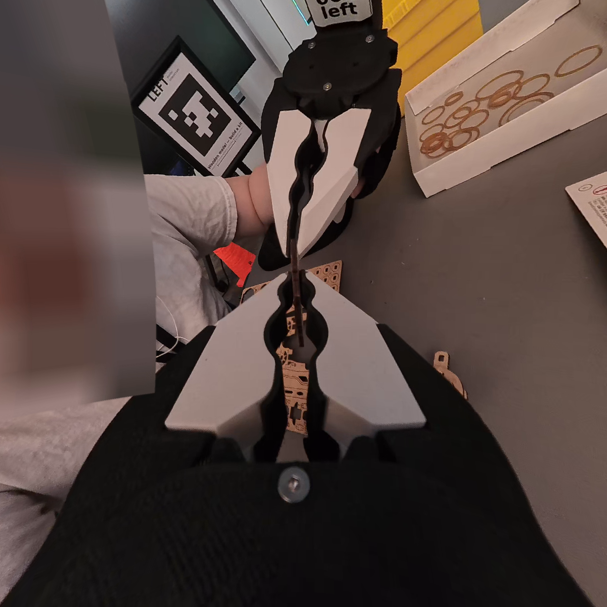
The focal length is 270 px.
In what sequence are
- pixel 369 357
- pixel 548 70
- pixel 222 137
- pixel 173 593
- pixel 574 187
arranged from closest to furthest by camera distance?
pixel 173 593 → pixel 369 357 → pixel 574 187 → pixel 548 70 → pixel 222 137

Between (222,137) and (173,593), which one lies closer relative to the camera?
(173,593)

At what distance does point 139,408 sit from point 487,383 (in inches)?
7.32

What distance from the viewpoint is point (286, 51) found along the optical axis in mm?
2145

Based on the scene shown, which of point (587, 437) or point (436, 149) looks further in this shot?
point (436, 149)

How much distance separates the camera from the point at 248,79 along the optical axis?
2231mm

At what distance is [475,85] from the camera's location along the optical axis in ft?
1.038

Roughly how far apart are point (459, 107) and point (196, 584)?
0.437 m

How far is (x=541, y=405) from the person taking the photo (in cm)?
14.9

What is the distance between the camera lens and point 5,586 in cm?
19.4

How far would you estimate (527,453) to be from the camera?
14.4 cm

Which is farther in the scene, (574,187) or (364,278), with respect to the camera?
(364,278)

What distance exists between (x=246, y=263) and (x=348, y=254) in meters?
1.770

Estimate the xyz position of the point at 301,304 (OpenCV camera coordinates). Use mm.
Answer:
(-2, 0, 146)

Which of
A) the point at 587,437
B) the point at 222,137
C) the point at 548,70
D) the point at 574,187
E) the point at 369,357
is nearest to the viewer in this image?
the point at 369,357

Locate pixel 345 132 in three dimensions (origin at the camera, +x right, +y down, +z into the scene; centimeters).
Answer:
(2.6, -10.8, 16.8)

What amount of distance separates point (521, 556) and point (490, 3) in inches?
25.21

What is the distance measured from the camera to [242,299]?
411 millimetres

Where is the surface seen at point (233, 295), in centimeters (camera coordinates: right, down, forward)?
(-57.0, -6.8, 214.7)

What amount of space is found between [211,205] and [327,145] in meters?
0.284

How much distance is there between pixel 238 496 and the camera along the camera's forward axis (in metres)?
0.049

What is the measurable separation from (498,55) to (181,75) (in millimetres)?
782

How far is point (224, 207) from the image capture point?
41.4cm
